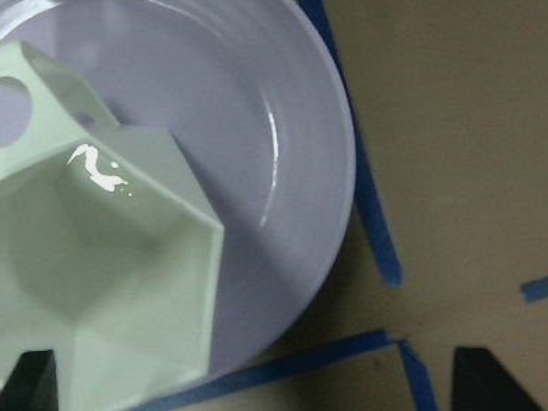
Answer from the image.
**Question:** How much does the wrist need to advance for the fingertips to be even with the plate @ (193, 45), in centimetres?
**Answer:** approximately 12 centimetres

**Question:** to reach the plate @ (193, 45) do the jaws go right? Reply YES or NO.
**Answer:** NO

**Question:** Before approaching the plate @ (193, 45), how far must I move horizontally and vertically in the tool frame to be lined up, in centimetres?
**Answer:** left: 2 centimetres; up: 8 centimetres

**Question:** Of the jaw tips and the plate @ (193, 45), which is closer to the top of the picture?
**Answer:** the plate @ (193, 45)

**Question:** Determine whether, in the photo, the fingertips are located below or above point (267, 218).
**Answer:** below

